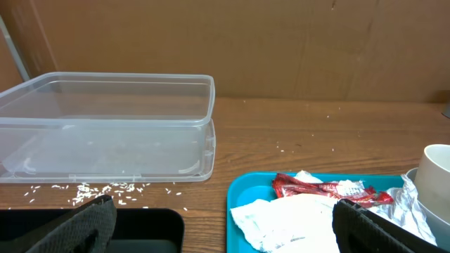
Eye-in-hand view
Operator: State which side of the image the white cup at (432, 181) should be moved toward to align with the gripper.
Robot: left
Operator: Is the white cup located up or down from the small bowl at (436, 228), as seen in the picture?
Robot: up
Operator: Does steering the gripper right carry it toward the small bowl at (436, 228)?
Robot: yes
